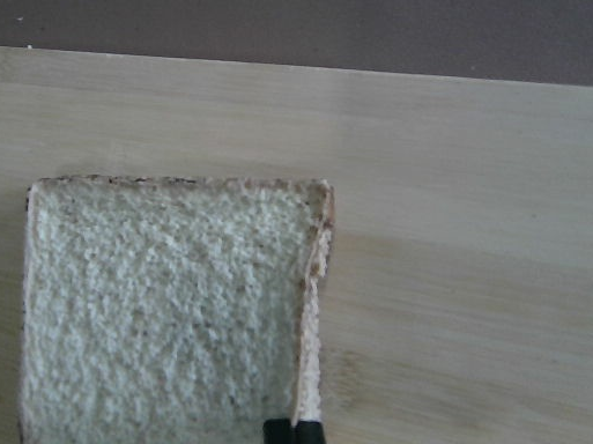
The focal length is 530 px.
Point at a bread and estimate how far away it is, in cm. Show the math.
Location: (171, 305)
Edges: (25, 309), (317, 315)
Apparent size = √((317 − 25)² + (315 − 309)²) = 292 px
Physical size ≈ 8.6 cm
Depth = focal length × physical size ÷ apparent size = 530 × 8.6 ÷ 292 = 15.6 cm
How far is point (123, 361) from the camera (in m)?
0.153
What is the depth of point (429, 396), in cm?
15.9
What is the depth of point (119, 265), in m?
0.158
